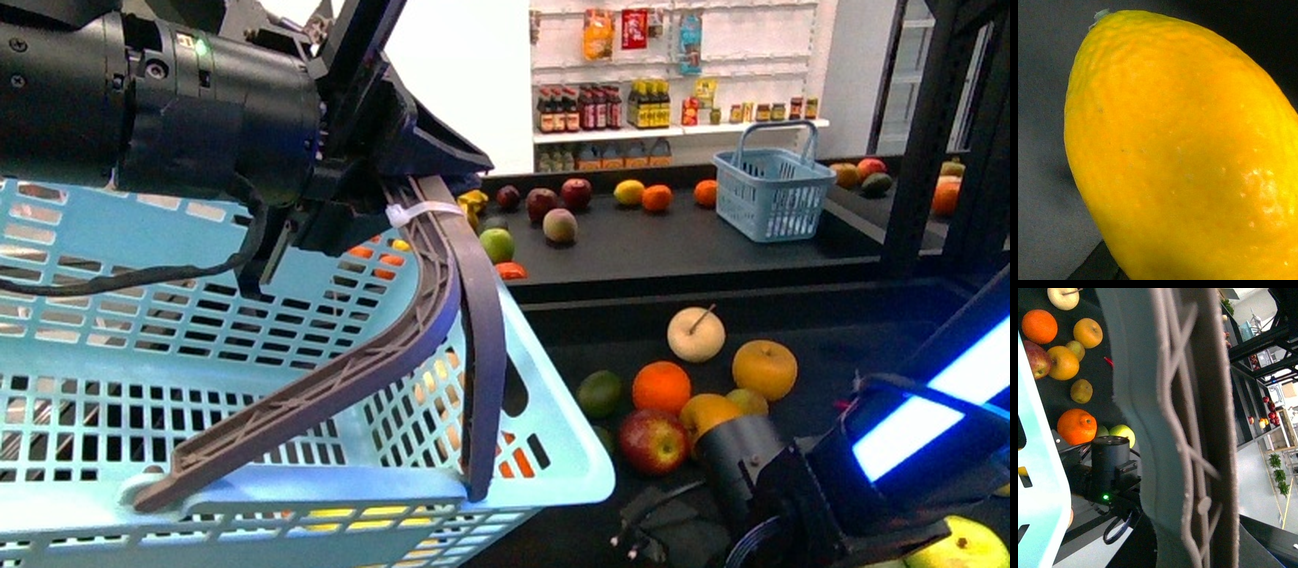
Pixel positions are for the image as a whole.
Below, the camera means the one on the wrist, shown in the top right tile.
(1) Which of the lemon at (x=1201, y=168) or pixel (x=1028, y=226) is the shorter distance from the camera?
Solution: lemon at (x=1201, y=168)
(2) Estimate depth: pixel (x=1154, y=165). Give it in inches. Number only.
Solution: 2.3
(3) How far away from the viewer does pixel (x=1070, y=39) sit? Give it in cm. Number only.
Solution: 12.6
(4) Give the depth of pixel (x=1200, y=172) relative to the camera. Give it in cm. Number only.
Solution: 5.6
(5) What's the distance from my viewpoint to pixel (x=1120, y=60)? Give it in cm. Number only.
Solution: 6.4
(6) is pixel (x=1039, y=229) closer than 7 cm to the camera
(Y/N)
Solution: N
